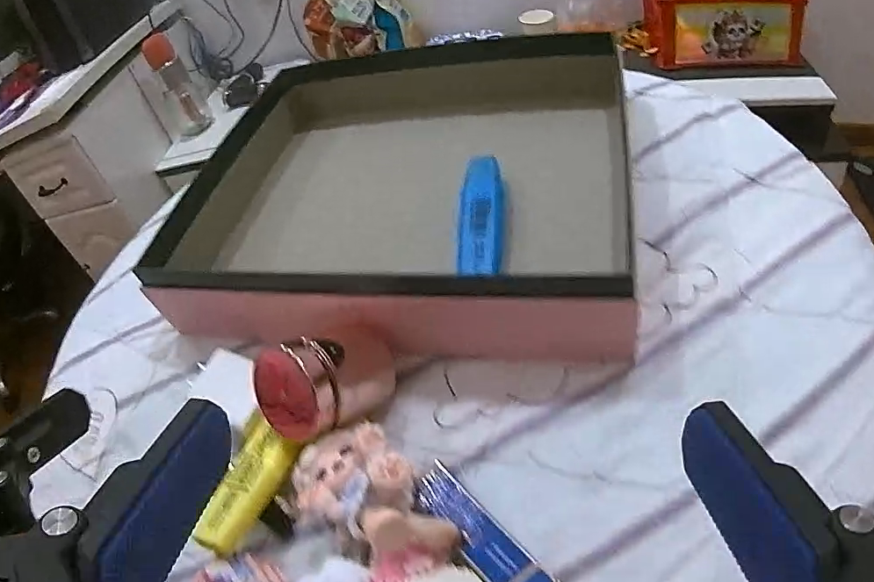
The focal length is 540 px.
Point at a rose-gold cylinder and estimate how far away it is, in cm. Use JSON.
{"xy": [314, 386], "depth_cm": 21.4}
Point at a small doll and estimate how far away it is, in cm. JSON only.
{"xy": [348, 477], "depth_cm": 20.1}
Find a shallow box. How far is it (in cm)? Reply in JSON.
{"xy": [319, 216], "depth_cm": 37.0}
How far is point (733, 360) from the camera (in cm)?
22.7
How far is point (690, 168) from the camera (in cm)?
32.1
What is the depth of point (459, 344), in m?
0.259
